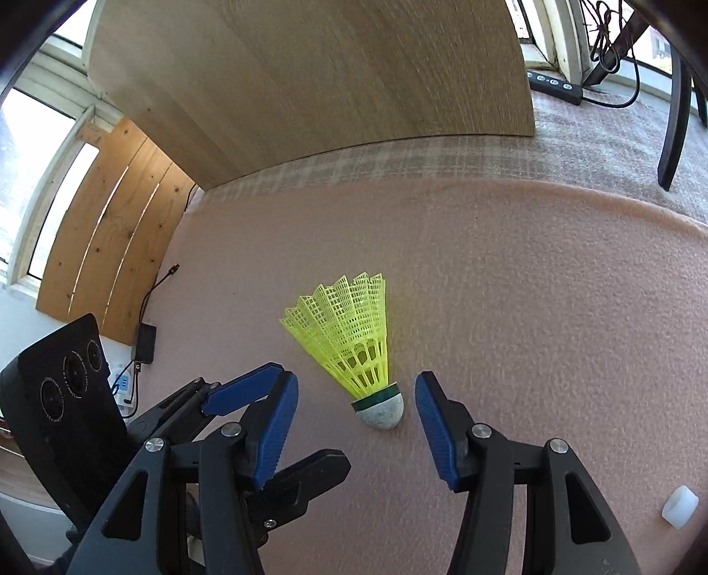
Query: distance camera the pink mat at pixel (531, 310)
Result: 12.5 centimetres
Query: How much distance separates the camera from the spot at pixel (410, 199)?
Result: 18.7 centimetres
Query: Estimate how far from the lens the wooden board at pixel (332, 80) is.
Result: 17.3 centimetres
Query: Which is nearer to the camera, would you say: the spot at pixel (404, 217) or the spot at pixel (285, 500)?
Result: The spot at pixel (285, 500)
Query: Please identify which of the spot at pixel (155, 230) and the spot at pixel (379, 324) is nearest the camera.
Result: The spot at pixel (379, 324)
